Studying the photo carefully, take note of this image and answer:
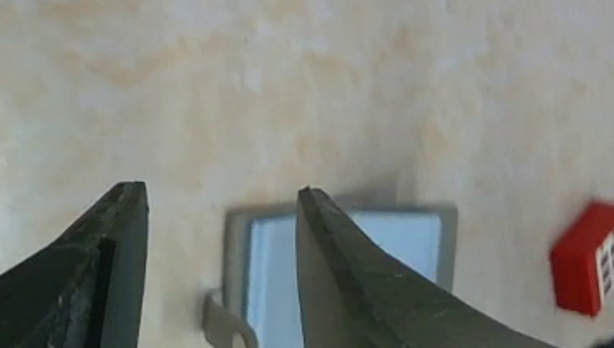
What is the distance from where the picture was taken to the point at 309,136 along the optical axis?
42.8 cm

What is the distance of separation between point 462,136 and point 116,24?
30.5 centimetres

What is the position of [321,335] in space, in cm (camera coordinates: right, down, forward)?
(0.2, 2.3, 10.7)

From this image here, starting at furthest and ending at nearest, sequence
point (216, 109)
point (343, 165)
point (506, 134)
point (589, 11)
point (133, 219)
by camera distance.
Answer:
point (589, 11), point (506, 134), point (343, 165), point (216, 109), point (133, 219)

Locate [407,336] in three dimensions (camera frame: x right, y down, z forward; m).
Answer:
(0.010, 0.016, 0.078)

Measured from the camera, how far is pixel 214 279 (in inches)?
15.22

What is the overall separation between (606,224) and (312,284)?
63.9 cm

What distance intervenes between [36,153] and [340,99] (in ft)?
0.656

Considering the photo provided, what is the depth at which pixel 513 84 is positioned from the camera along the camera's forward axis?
59.9 centimetres

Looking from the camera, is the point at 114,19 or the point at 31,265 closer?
the point at 31,265

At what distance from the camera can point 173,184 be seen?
0.358 meters

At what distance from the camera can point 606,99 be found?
2.422ft

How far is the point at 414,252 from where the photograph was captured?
1.452 ft

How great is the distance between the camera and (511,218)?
24.40 inches

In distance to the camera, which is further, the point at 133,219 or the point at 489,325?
the point at 133,219

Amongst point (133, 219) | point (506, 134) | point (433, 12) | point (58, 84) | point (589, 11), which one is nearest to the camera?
point (133, 219)

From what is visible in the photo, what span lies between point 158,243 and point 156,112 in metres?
0.064

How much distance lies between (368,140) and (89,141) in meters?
0.203

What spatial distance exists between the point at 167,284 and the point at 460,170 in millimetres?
268

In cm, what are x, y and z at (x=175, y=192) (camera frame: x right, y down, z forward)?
(-6.5, 0.9, 35.9)

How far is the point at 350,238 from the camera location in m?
0.114

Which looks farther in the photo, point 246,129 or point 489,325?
point 246,129

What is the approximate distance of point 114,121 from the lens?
1.074ft
